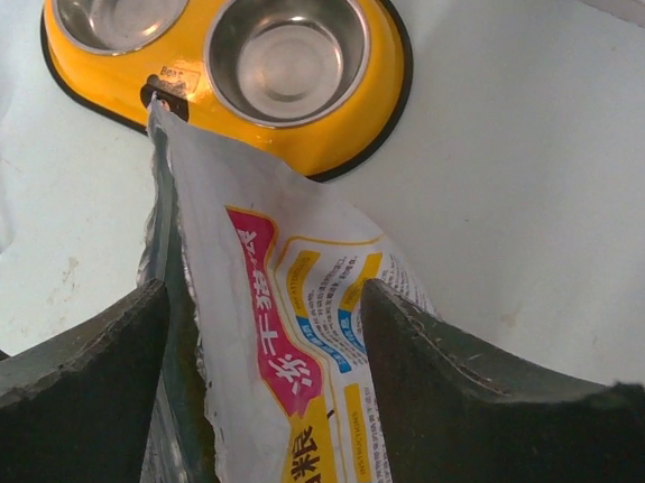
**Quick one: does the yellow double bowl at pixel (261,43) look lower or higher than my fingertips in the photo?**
higher

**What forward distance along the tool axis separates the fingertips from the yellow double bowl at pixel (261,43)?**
33.4 cm

